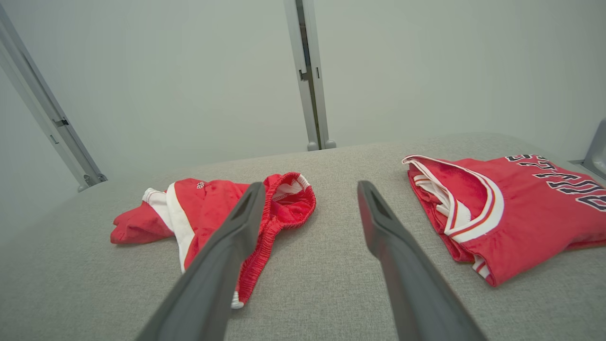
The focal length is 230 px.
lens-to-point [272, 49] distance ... 30.3 in.
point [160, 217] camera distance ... 12.6 in.
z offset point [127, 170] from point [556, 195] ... 30.7 in.
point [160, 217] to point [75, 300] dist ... 5.4 in.
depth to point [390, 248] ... 2.9 in.
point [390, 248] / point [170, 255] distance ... 12.6 in.
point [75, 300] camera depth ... 10.8 in.
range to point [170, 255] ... 12.0 in.
